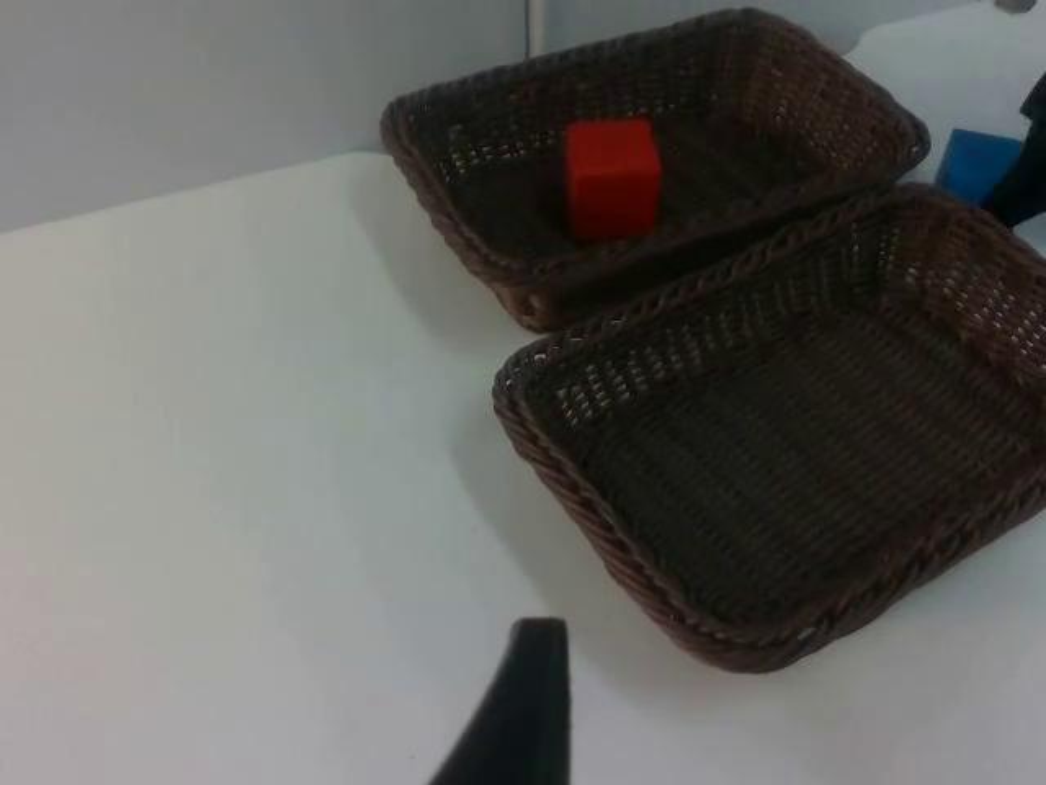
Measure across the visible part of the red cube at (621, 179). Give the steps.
Physical span ≈ 5.3 cm
Edges: (567, 181), (660, 178)
Apparent span = √((660 − 567)² + (181 − 178)²) = 93 px
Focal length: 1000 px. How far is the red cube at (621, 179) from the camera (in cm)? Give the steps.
Distance = focal length × physical span / apparent span = 1000 × 5.3 / 93 = 57.0 cm
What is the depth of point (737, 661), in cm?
38.0
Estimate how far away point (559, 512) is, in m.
0.499
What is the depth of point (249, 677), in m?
0.443
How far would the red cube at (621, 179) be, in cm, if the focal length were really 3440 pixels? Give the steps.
Distance = focal length × physical span / apparent span = 3440 × 5.3 / 93 = 196.0 cm
